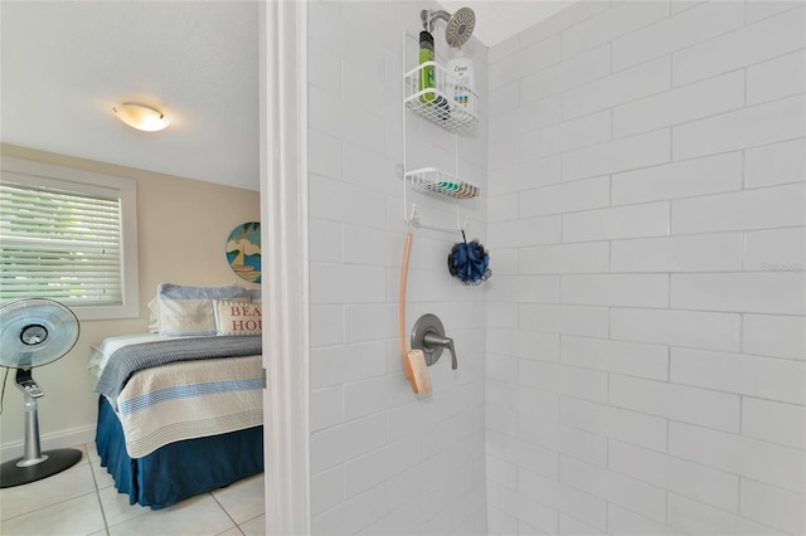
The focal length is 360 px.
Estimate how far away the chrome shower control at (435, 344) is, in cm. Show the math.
Edges: (421, 315), (454, 370)
True size ≈ 20.7 cm
Size in pixels = √((454 − 421)² + (370 − 315)²) = 64 px
Depth = focal length × true size ÷ size in pixels = 360 × 20.7 ÷ 64 = 116.4 cm
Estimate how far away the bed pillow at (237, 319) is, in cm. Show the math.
Edges: (214, 317), (261, 317)
True size ≈ 37.1 cm
Size in pixels = 261 − 214 = 47 px
Depth = focal length × true size ÷ size in pixels = 360 × 37.1 ÷ 47 = 284.2 cm
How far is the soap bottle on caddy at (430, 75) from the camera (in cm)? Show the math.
Edges: (422, 30), (442, 121)
True size ≈ 28.1 cm
Size in pixels = √((442 − 422)² + (121 − 30)²) = 93 px
Depth = focal length × true size ÷ size in pixels = 360 × 28.1 ÷ 93 = 108.8 cm
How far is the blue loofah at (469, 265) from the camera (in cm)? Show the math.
Edges: (469, 241), (469, 284)
True size ≈ 14.9 cm
Size in pixels = 284 − 241 = 43 px
Depth = focal length × true size ÷ size in pixels = 360 × 14.9 ÷ 43 = 124.7 cm
